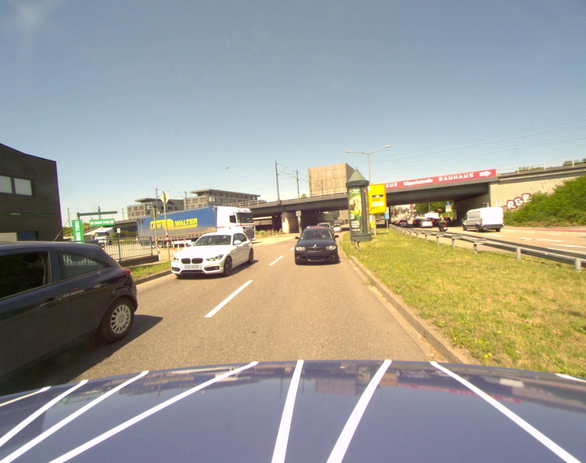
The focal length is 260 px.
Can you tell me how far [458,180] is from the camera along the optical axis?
3720cm

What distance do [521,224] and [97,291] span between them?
1542 inches

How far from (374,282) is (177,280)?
594cm

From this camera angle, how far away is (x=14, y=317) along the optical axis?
250 cm

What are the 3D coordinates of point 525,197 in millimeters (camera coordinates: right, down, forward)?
(31093, -4480, 33478)

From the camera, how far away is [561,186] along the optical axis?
31505 mm

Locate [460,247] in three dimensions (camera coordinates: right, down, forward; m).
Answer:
(9.98, 0.92, 15.04)

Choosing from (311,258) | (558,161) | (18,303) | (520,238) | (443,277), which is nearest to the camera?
(18,303)

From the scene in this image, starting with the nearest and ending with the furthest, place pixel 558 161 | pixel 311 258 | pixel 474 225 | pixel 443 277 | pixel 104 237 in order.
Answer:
pixel 443 277
pixel 311 258
pixel 474 225
pixel 558 161
pixel 104 237

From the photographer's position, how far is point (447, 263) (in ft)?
29.6

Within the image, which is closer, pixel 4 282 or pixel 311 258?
pixel 4 282

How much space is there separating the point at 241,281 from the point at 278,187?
152 feet

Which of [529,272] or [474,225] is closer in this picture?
[529,272]

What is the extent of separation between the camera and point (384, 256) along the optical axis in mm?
11477

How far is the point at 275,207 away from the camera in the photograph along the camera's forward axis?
5753 cm

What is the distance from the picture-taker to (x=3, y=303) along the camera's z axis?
271 cm

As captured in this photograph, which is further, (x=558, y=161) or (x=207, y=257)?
(x=558, y=161)

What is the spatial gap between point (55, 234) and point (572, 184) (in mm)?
49761

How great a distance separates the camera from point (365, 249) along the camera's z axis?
14.4 metres

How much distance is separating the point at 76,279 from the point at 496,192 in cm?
4482

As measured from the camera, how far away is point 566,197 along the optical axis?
26873mm

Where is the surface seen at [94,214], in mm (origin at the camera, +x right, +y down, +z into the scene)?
(-12716, -1116, 17014)

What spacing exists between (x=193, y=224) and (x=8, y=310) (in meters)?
26.6
